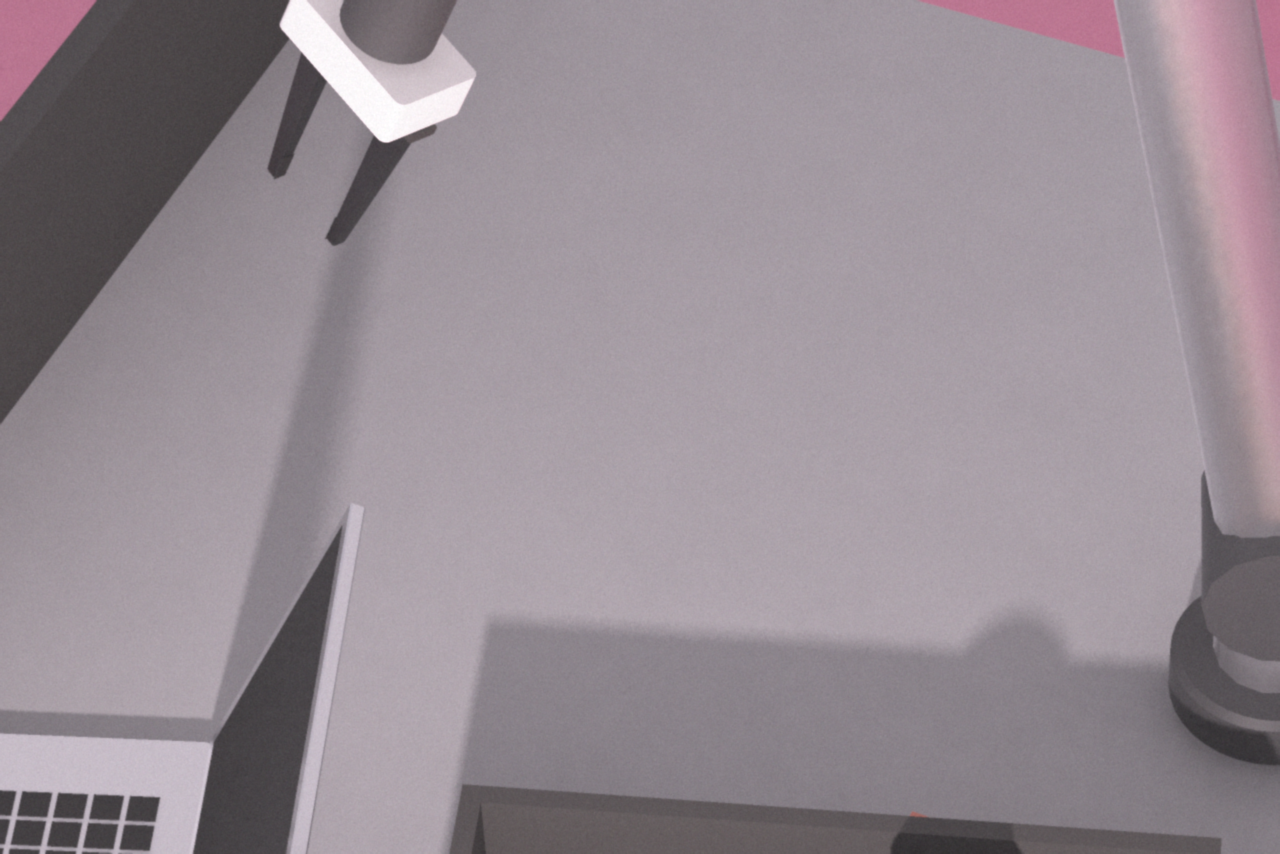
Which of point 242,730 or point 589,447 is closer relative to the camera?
point 242,730

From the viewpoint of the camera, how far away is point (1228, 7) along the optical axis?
7.254 ft

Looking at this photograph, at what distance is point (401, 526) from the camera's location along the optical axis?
2694mm

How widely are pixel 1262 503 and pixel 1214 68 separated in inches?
11.51

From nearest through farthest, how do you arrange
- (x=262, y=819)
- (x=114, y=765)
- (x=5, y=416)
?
(x=262, y=819), (x=114, y=765), (x=5, y=416)

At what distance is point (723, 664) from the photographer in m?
2.616

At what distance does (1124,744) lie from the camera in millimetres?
2567

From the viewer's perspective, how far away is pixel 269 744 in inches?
95.22

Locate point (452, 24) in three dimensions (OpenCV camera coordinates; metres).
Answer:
(-0.114, -0.244, 2.974)

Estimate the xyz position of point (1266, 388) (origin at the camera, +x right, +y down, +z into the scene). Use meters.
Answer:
(0.304, -0.019, 2.378)

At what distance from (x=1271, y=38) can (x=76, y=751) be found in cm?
200.9

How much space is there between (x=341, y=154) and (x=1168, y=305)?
0.499 metres

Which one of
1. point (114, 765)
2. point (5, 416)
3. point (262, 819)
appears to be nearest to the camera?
point (262, 819)

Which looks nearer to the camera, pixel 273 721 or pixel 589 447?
pixel 273 721

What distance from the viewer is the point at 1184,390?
274.0cm

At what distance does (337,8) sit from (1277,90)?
6.924 ft

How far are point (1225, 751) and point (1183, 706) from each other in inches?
1.26

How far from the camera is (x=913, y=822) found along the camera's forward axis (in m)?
2.439

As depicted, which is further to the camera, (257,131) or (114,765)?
(257,131)

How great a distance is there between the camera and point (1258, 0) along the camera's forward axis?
4.358m

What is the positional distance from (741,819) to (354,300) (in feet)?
1.660

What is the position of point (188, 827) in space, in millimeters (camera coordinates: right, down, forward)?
(-234, 207, 2539)

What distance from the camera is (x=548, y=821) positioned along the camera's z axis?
2.463m
